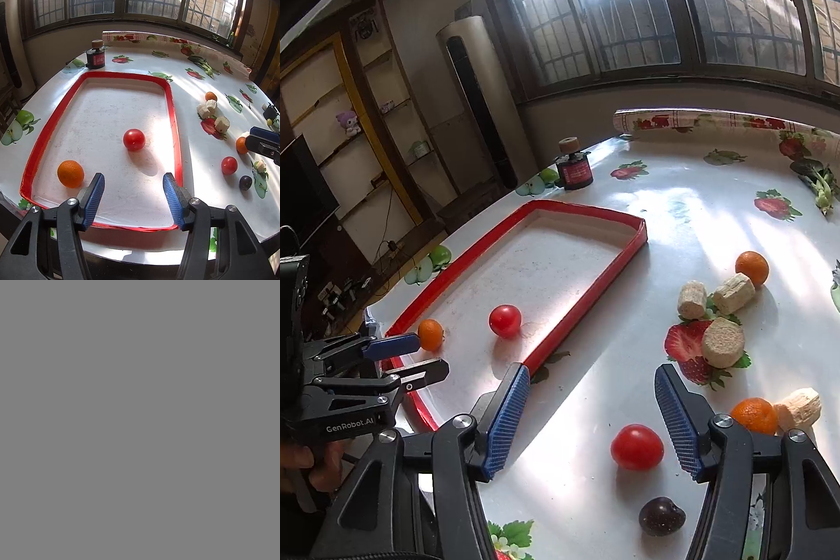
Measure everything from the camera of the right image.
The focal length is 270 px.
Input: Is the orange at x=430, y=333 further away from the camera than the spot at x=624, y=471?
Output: yes
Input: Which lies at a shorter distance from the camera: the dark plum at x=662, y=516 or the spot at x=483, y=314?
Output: dark plum at x=662, y=516
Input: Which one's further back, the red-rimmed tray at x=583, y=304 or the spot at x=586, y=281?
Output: spot at x=586, y=281
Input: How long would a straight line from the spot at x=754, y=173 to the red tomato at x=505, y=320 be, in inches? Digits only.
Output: 18.0
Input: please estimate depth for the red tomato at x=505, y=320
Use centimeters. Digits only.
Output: 25.0
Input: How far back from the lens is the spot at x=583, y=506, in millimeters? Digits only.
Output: 136
